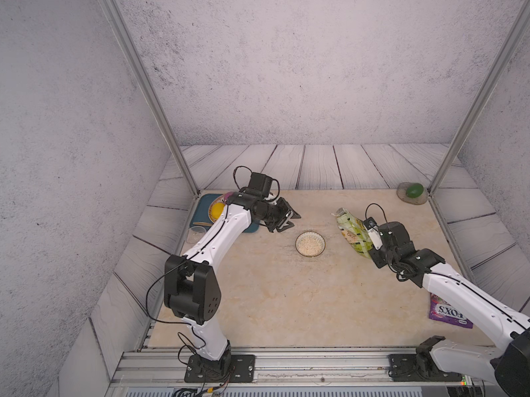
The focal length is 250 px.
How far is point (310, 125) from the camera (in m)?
1.010
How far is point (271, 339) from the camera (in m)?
0.806
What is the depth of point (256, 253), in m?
1.023
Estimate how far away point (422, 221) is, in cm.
111.6
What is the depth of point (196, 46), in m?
0.802
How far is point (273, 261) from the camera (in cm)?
99.2
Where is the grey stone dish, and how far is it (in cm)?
(401, 190), 122.0 cm
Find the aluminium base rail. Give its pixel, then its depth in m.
(278, 372), 0.740 m
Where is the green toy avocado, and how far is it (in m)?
(414, 190), 1.171 m
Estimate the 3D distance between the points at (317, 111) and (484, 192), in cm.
69.7
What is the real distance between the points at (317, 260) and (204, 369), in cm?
50.8
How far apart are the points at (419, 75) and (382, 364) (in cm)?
95.7
